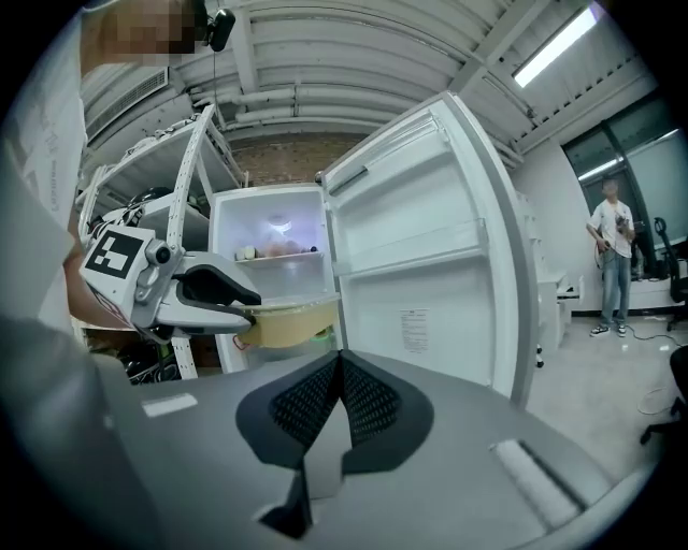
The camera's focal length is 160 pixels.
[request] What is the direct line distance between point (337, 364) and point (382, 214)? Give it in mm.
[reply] Around 381 mm, point to point.
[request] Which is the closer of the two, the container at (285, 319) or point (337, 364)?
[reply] Pretty sure it's point (337, 364).
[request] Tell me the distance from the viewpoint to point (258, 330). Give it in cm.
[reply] The camera is 15.4 cm from point (258, 330).
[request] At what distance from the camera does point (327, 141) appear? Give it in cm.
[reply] Maybe 125.5 cm.
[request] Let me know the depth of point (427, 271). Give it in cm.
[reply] The camera is 32.7 cm from point (427, 271).
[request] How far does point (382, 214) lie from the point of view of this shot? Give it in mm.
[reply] That's 399 mm.
